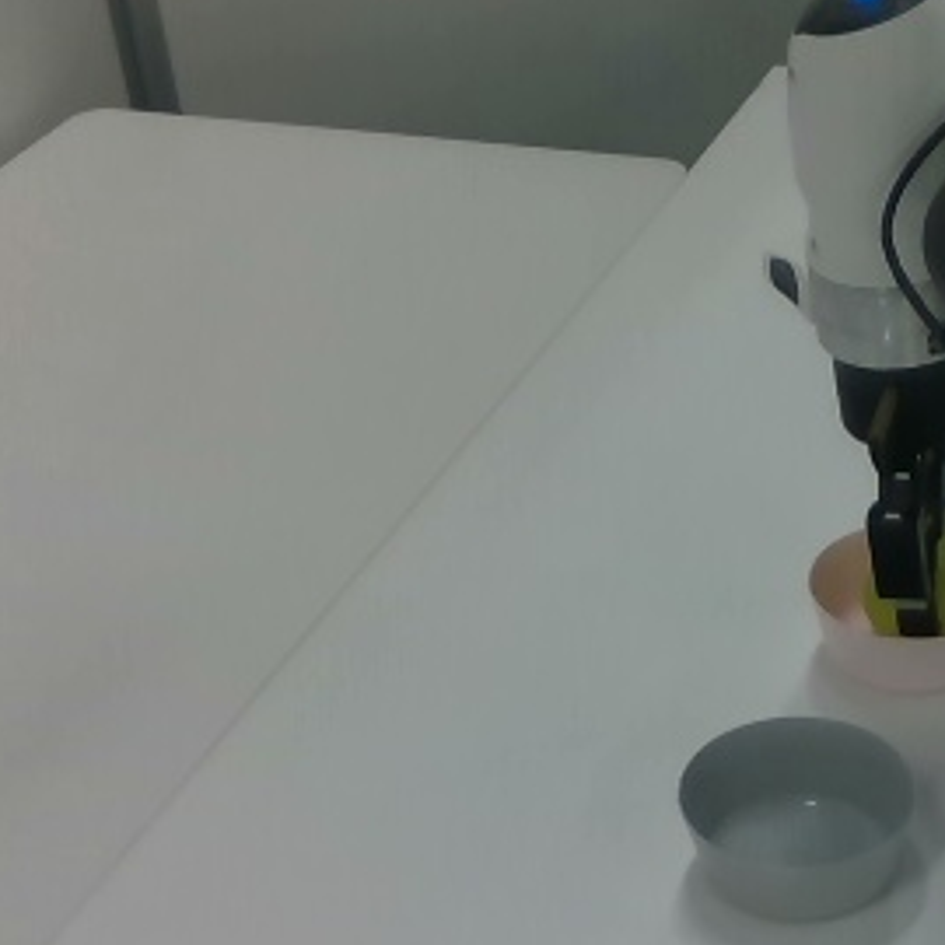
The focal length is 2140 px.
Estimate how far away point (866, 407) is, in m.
1.070
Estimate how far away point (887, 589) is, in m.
1.107
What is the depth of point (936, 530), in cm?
111.0
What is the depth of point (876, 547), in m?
1.084
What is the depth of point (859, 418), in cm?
107.7
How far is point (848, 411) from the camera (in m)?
1.082
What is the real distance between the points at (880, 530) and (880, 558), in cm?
1.9
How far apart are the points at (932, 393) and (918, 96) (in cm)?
16.0
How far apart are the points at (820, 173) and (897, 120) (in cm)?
4.7
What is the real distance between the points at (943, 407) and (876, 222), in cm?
11.4
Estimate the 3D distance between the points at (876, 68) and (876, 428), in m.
0.197
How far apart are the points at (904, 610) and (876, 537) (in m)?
0.069
